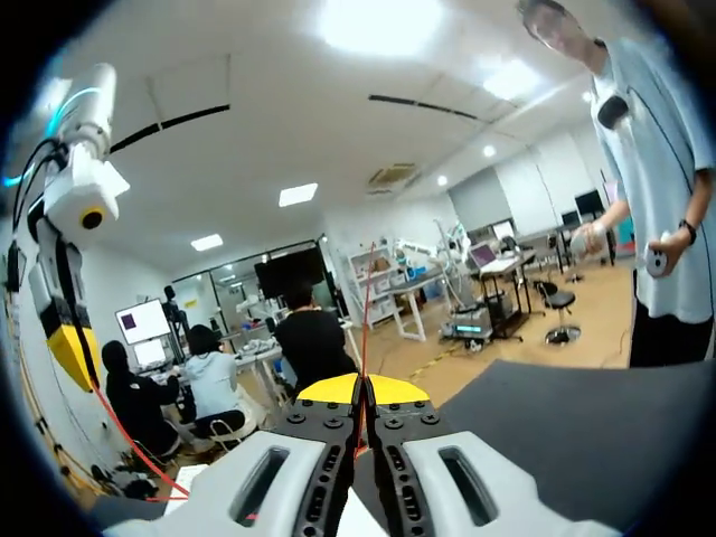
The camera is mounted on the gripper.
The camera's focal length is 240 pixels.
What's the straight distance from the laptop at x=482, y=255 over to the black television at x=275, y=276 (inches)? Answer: 79.0 inches.
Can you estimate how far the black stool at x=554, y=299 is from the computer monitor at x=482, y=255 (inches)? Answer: 34.2 inches.
